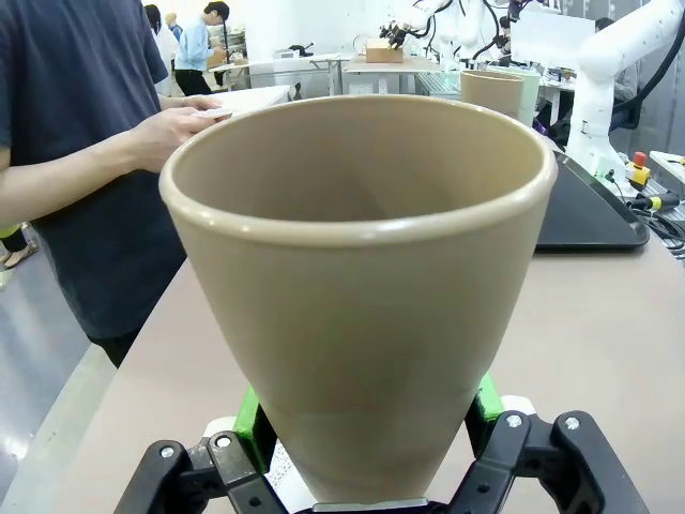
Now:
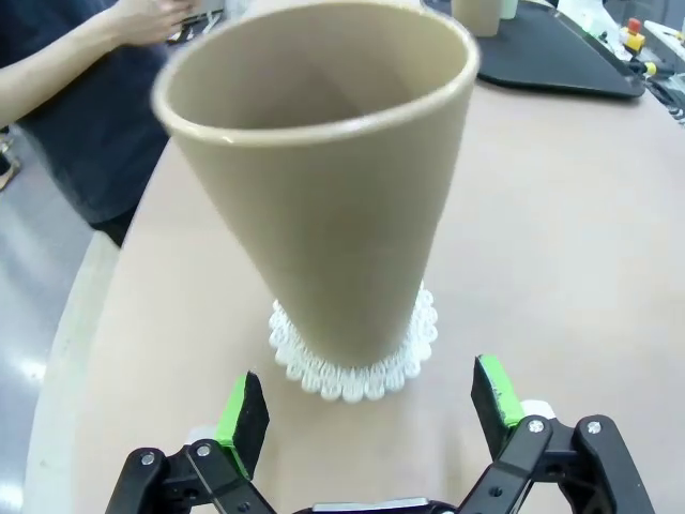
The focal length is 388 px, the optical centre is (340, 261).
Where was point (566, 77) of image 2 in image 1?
[571, 234]
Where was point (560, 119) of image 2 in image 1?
[562, 283]
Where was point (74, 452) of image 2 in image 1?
out of view
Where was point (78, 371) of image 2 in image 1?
[60, 465]
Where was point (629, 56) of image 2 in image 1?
[635, 192]
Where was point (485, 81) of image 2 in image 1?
hidden
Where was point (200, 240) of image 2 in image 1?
[187, 397]
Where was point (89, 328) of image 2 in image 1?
[77, 427]
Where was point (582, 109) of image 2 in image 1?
[586, 269]
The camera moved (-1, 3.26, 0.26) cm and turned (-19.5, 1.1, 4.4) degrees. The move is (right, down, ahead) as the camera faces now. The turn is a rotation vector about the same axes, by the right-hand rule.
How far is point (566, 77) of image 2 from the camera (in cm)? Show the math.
In image 1: (571, 234)
Lens distortion: too large to triangulate
Estimated depth ≈ 37.2 cm
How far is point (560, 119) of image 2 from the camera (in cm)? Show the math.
In image 1: (562, 283)
Lens distortion: too large to triangulate
Estimated depth ≈ 32.6 cm
